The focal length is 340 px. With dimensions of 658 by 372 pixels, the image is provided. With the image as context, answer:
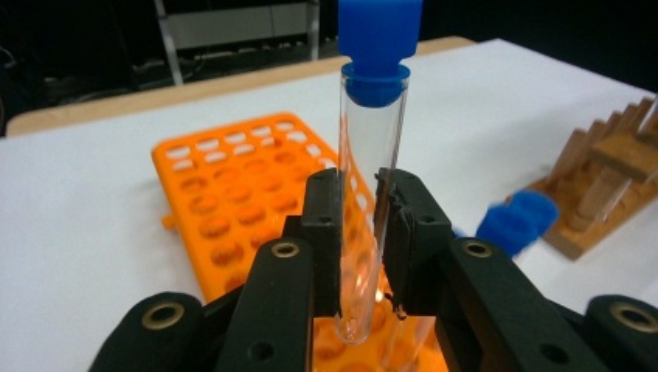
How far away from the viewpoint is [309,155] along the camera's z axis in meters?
0.263

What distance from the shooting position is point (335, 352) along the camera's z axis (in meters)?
0.148

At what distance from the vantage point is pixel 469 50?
2.043 ft

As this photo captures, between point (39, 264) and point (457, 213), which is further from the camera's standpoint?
point (457, 213)

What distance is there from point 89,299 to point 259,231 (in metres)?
0.120

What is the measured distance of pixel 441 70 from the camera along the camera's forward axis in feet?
1.761

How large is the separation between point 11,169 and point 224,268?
268 mm

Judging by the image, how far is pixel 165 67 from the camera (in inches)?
79.50

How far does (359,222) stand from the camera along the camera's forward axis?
80mm

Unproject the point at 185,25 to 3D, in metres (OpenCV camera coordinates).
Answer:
(-0.673, -0.755, 1.566)

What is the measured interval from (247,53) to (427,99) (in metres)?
2.043

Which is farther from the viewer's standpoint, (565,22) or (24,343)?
(565,22)

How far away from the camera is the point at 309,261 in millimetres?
68

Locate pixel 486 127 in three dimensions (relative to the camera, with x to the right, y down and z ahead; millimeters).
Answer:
(190, -71, 407)

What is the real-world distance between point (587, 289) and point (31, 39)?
2.221 metres

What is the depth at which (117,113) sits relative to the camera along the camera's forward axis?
16.53 inches

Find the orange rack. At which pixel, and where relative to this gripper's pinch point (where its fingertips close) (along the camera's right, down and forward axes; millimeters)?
(225, 203), offset (-76, 4, 103)

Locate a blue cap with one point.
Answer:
(376,84)

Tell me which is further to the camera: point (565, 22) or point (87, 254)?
point (565, 22)
